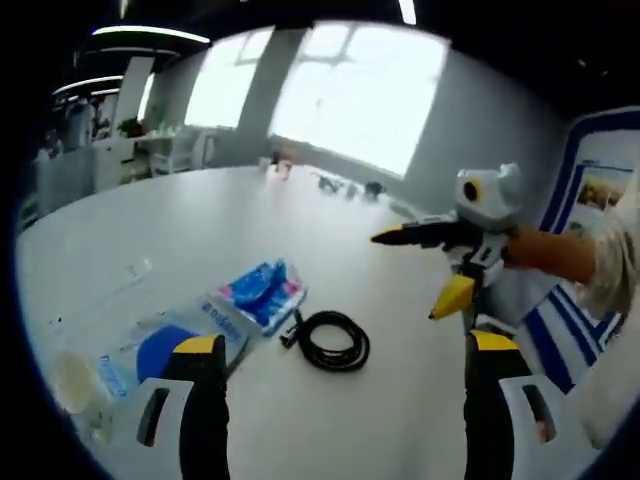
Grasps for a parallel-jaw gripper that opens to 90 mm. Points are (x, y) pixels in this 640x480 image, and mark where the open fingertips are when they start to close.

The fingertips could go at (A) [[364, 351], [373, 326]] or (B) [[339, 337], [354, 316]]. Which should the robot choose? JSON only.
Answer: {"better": "B", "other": "finger_hits_object"}

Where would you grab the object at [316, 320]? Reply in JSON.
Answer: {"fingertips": [[304, 364], [320, 344]]}

